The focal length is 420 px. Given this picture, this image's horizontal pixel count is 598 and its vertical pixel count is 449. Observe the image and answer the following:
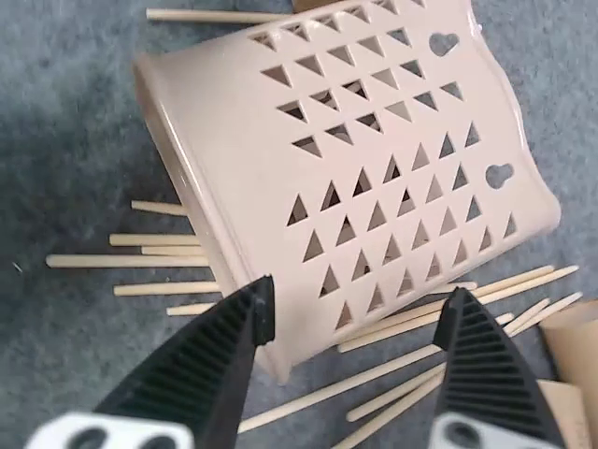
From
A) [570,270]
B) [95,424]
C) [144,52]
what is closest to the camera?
[95,424]

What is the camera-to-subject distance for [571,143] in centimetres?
32.5

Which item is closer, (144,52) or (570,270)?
(144,52)

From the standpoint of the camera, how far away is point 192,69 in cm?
17.2

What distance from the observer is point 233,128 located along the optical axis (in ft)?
0.567

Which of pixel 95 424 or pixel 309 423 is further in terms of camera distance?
pixel 309 423

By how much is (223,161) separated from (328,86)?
0.195 ft

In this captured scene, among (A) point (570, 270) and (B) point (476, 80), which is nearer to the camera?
(B) point (476, 80)

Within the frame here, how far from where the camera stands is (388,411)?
0.819ft

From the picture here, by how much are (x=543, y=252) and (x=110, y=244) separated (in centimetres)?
28.2

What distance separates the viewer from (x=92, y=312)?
0.693 feet

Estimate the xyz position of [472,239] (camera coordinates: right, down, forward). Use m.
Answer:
(0.079, 0.007, 0.205)

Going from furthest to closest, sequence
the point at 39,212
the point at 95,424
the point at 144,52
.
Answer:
1. the point at 144,52
2. the point at 39,212
3. the point at 95,424

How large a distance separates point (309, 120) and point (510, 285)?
19.2cm

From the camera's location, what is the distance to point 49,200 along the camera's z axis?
8.34 inches

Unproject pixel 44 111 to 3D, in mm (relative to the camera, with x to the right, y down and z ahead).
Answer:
(-135, -58, 217)

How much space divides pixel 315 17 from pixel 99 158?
131mm

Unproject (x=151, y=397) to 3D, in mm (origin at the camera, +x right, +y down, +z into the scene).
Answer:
(-30, 33, 82)

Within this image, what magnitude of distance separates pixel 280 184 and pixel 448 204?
0.274ft

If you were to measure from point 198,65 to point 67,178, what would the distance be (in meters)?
0.098

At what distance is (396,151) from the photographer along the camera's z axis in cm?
19.6

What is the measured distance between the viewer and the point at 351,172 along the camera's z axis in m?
0.187

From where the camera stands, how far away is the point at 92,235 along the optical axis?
8.49 inches
